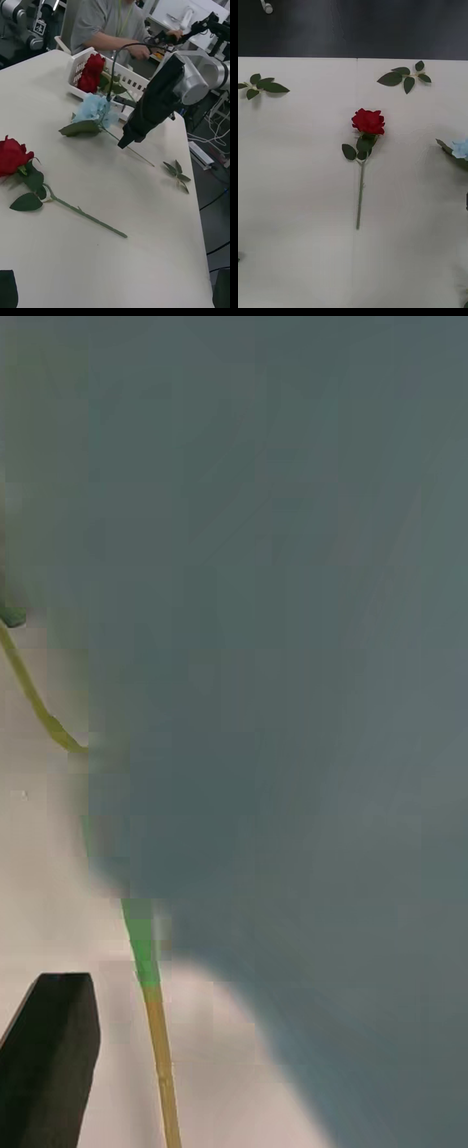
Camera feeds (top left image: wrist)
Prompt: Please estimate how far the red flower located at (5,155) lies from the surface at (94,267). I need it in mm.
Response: 250 mm

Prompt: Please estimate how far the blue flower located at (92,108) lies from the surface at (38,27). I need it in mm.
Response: 1710 mm

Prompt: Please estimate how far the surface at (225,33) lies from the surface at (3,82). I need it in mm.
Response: 1103 mm

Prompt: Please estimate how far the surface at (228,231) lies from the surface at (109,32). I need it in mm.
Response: 1821 mm

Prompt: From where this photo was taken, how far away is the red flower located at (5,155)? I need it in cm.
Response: 40.3 cm

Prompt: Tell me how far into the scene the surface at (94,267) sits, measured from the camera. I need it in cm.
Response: 37.9 cm

